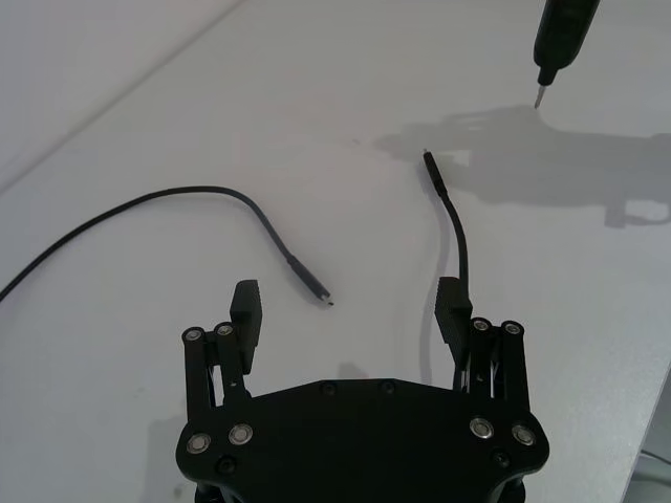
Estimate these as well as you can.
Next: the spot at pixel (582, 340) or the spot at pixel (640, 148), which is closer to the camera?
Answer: the spot at pixel (582, 340)
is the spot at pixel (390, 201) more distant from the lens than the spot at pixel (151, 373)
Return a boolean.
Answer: true
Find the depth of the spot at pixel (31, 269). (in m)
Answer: 0.307 metres
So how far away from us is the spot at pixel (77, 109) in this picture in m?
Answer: 0.405 metres
